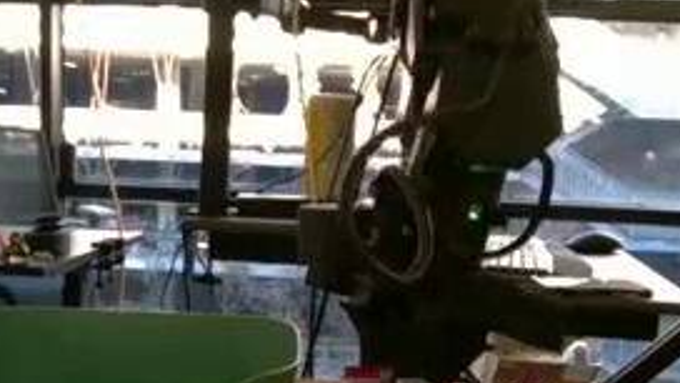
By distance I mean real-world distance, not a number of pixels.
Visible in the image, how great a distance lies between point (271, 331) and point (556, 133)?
1.164 ft

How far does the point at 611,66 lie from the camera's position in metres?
3.03

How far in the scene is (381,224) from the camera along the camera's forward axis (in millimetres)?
445

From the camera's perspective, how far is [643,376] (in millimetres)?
771

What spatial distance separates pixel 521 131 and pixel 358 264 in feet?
0.37

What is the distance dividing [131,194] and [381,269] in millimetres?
2992

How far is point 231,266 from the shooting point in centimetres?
132.6

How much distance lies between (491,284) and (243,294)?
953mm

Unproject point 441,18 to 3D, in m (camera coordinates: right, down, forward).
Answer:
(0.056, -0.096, 0.470)

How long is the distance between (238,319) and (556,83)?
0.37 metres

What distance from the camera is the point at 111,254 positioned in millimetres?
2307

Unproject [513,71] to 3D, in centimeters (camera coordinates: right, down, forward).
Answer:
(8.5, -5.8, 40.9)

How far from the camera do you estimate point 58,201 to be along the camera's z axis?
3.29 meters

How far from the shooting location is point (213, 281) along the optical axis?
1342 millimetres

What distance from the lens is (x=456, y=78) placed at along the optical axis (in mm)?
412

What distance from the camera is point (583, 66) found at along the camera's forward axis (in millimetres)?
3030

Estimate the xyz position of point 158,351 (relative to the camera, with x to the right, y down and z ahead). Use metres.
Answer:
(-0.156, 0.138, 0.680)
